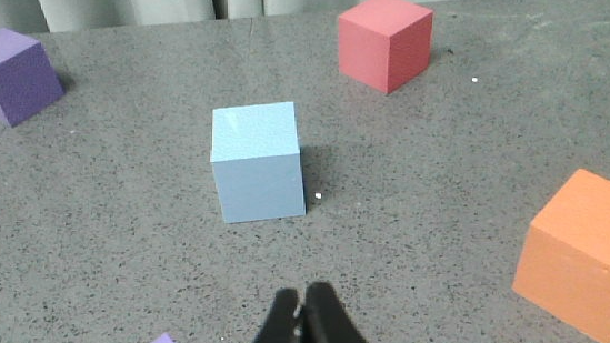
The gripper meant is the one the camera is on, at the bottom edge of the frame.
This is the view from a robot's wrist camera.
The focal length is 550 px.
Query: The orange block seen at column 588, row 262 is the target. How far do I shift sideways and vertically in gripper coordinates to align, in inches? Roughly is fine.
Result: Right: 6 inches and down: 3 inches.
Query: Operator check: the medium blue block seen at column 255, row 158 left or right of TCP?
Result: Left.
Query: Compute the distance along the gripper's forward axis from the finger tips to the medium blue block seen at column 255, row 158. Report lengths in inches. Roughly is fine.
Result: About 10 inches.
